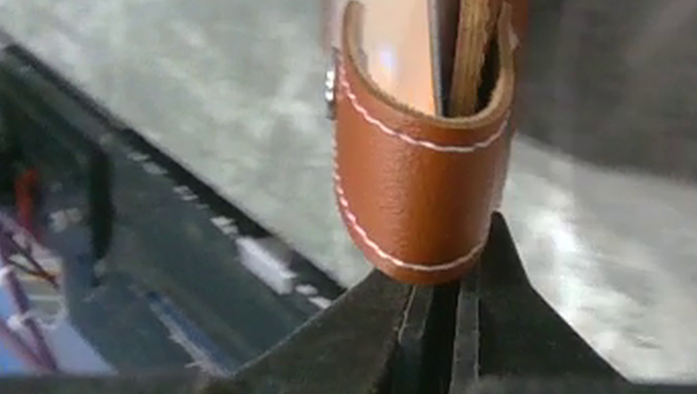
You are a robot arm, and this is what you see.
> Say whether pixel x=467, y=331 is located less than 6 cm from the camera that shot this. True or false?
False.
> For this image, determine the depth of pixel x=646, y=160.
In this image, the depth of pixel x=646, y=160 is roughly 18.4 cm.
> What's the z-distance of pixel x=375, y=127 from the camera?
In this image, the depth of pixel x=375, y=127 is roughly 9.5 cm.
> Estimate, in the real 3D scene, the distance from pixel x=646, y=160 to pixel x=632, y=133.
The vector from pixel x=646, y=160 to pixel x=632, y=133 has a length of 0.6 cm.
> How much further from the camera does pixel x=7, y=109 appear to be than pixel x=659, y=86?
The additional distance from the camera to pixel x=7, y=109, beyond pixel x=659, y=86, is 28.5 cm.
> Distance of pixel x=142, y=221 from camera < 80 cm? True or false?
True.
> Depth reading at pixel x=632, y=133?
Along the camera's viewing axis, pixel x=632, y=133 is 18.4 cm out.
